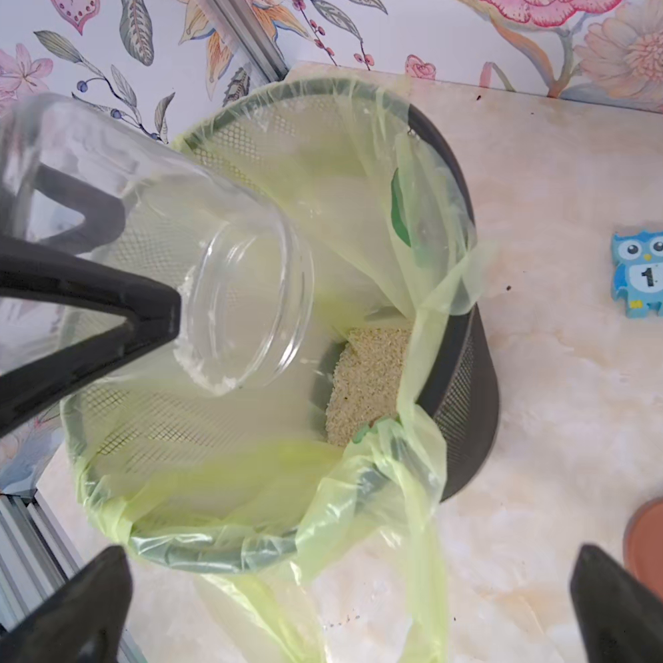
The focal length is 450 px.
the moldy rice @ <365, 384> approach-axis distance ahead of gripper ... 29.5 cm.
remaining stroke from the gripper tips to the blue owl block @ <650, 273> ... 28.8 cm.
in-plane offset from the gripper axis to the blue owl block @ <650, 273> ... Right by 24.7 cm; down by 4.2 cm.
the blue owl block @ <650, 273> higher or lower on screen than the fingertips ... Higher.
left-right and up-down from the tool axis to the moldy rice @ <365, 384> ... Right by 1.2 cm; down by 14.9 cm.
